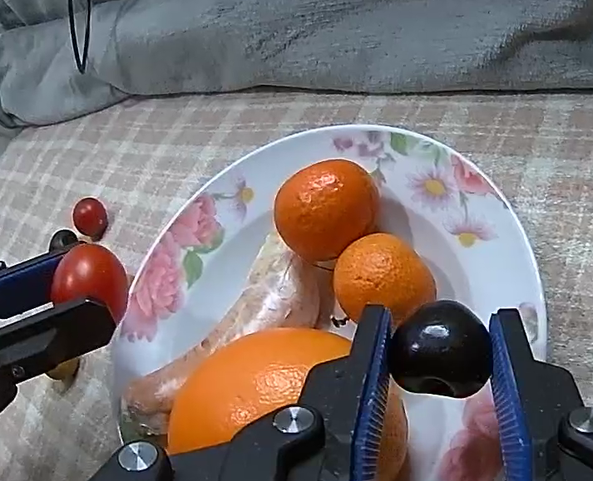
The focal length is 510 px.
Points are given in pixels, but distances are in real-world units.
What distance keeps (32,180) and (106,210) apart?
0.495ft

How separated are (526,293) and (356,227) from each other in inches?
2.56

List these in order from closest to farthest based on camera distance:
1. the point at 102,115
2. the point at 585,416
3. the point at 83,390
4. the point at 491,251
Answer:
the point at 585,416, the point at 491,251, the point at 83,390, the point at 102,115

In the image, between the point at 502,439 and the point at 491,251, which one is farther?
the point at 491,251

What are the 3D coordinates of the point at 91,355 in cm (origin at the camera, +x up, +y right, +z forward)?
(-6.9, -12.5, 28.3)

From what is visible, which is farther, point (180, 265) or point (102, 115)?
point (102, 115)

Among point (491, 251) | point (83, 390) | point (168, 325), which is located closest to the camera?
point (491, 251)

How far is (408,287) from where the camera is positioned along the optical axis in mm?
164

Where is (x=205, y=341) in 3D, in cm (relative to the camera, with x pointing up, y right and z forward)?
(-4.1, -3.9, 20.6)

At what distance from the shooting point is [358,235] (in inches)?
7.26

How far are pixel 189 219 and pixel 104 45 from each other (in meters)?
0.220

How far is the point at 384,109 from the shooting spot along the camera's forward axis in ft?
0.850

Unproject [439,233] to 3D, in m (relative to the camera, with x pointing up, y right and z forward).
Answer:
(0.003, 0.052, 0.183)

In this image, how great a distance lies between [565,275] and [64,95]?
0.451 metres

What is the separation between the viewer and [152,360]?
22.1cm

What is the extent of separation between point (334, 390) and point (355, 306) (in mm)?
77

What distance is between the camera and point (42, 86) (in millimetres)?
465

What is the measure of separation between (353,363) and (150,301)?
0.155 m

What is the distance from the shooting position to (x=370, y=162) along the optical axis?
20.8cm

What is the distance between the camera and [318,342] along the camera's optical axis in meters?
0.147

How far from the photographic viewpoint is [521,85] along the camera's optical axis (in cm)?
21.4

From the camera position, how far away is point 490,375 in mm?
112
